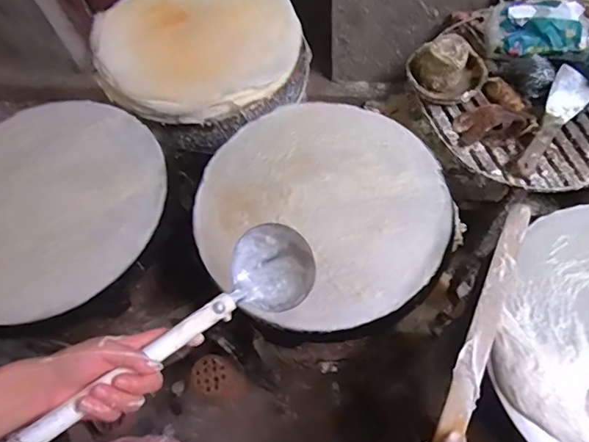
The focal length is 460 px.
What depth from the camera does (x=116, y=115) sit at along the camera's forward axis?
804 mm

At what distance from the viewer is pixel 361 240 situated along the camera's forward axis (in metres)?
0.65

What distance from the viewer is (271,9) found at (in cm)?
96.6

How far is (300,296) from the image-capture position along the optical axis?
1.628ft

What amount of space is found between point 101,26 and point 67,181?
0.36 m

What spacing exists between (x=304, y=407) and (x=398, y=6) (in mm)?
1245

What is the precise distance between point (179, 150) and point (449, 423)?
738 mm

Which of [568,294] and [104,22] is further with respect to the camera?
[104,22]

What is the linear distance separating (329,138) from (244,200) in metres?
0.17

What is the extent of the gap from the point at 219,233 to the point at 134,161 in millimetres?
208

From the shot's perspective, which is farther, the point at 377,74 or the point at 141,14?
the point at 377,74

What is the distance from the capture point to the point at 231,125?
0.90 meters

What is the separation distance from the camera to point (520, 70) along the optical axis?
2.606 ft

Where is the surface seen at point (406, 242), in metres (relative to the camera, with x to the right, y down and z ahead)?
(0.160, 0.031, 0.647)

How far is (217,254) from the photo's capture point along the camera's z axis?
0.68 metres

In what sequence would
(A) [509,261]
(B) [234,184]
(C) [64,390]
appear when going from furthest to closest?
(B) [234,184], (A) [509,261], (C) [64,390]

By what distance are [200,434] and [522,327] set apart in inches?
40.11

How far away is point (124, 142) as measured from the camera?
789 mm

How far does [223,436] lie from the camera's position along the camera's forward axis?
129.8 cm

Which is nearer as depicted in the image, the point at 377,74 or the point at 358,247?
the point at 358,247

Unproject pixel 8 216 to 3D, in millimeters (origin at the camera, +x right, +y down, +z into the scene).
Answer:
(-469, -6, 772)

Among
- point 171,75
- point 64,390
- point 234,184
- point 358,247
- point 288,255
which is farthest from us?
point 171,75

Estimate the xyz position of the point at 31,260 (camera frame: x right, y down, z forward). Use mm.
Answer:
(-414, 62, 738)
